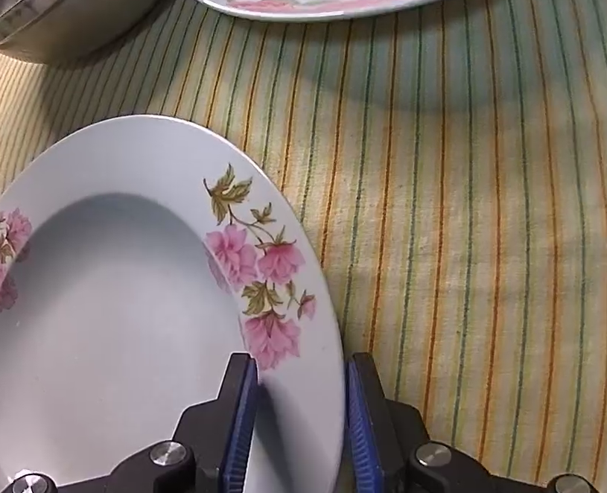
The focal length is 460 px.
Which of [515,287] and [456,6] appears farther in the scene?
[456,6]

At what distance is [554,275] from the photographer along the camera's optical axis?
0.415 ft

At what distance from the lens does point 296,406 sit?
117 millimetres

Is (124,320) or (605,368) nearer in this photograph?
(605,368)

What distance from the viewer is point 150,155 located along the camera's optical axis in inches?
6.25

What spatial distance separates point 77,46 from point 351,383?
207 mm

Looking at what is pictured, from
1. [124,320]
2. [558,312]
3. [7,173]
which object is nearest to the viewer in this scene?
[558,312]

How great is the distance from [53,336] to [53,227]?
48 millimetres

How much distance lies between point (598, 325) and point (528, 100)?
0.079 m

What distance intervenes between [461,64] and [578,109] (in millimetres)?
46

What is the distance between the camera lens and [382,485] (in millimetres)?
72

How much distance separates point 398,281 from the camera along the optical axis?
143mm

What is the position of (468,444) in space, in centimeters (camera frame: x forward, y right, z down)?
(12.2, 5.0, 5.9)

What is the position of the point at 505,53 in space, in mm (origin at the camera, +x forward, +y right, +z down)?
(148, 75, -72)

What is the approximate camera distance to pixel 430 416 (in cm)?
12.9

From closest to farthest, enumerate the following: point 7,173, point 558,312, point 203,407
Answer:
point 203,407 → point 558,312 → point 7,173

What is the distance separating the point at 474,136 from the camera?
0.147m

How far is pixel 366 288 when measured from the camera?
0.477 ft

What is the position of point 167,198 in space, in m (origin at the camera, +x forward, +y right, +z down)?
(0.154, -0.047, -0.017)

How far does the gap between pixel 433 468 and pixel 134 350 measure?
0.412 feet

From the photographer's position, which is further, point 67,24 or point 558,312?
point 67,24

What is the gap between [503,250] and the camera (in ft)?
0.439

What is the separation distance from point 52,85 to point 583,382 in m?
0.302
